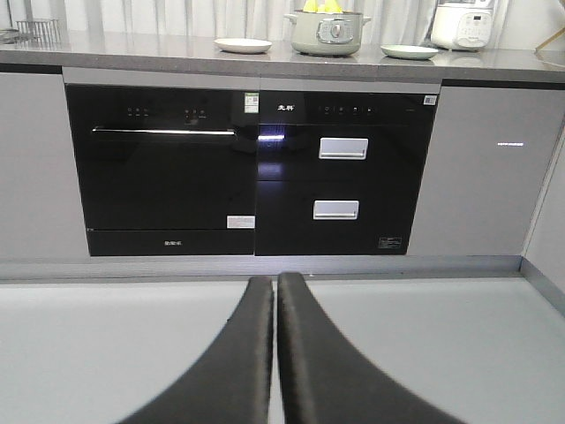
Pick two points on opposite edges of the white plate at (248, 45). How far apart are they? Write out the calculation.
Real size: about 17.8 cm
Endpoints: (215, 44), (269, 47)
Apparent size = sqrt((269 - 215)^2 + (47 - 44)^2) = 54 px
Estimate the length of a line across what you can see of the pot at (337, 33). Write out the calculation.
Real size: about 22.5 cm
Endpoints: (293, 32), (361, 34)
Apparent size = sqrt((361 - 293)^2 + (34 - 32)^2) = 68 px
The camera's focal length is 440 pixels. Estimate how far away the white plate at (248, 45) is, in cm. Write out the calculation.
Depth = focal length * real size / apparent size = 440 * 17.8 / 54 = 145.0 cm
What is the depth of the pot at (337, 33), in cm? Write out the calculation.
Depth = focal length * real size / apparent size = 440 * 22.5 / 68 = 145.6 cm
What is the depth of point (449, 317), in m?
1.515
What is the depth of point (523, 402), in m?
1.188
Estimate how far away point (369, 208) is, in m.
1.587
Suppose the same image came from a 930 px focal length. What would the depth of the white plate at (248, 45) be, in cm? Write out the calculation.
Depth = focal length * real size / apparent size = 930 * 17.8 / 54 = 306.6 cm
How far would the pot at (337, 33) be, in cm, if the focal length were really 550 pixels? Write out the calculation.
Depth = focal length * real size / apparent size = 550 * 22.5 / 68 = 182.0 cm
